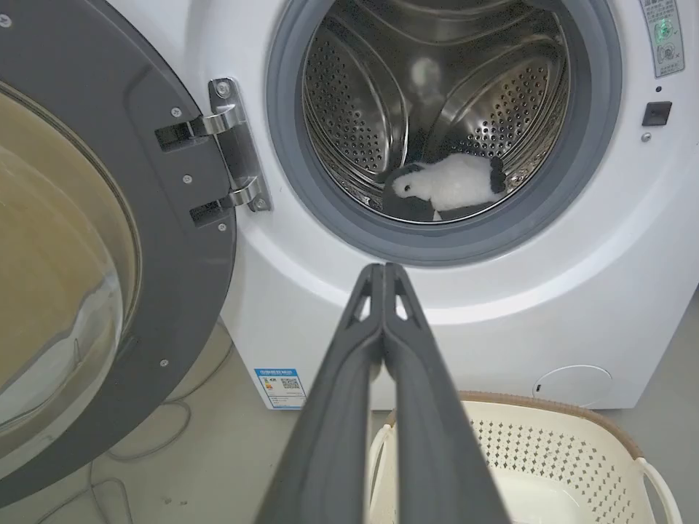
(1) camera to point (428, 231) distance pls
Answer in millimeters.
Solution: 472 mm from the camera.
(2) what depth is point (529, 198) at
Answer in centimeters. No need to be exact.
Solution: Maybe 39 cm.
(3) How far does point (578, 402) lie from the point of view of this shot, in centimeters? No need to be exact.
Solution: It's 52 cm away.
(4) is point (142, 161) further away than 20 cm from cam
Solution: Yes
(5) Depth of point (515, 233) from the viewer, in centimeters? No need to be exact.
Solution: 39 cm, roughly.
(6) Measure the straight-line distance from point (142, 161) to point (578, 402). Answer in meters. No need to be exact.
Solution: They're about 0.64 m apart.
